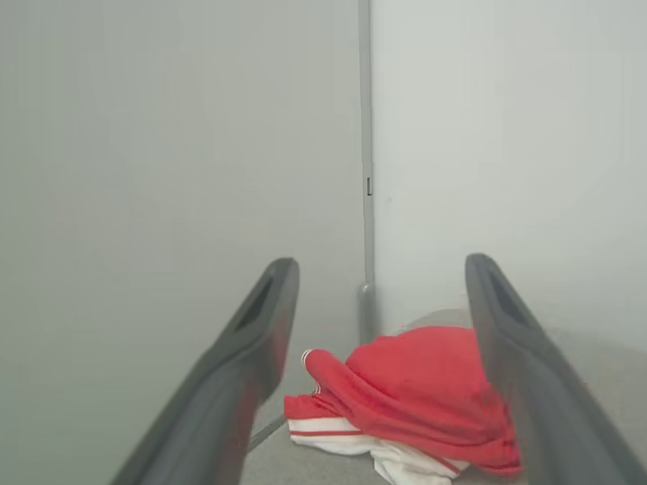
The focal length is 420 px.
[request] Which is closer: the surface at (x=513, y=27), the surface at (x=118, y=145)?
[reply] The surface at (x=118, y=145)
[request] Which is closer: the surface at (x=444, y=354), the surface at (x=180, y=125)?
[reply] The surface at (x=444, y=354)
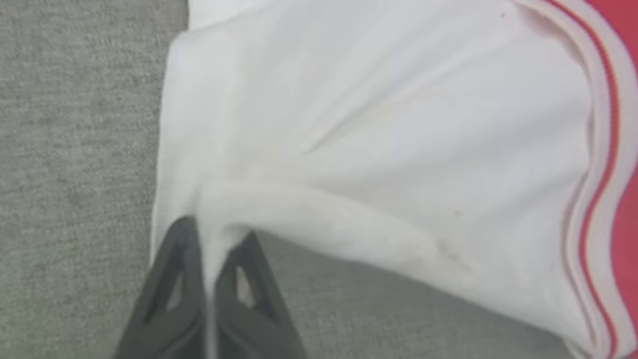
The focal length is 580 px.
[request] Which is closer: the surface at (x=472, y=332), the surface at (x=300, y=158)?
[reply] The surface at (x=300, y=158)
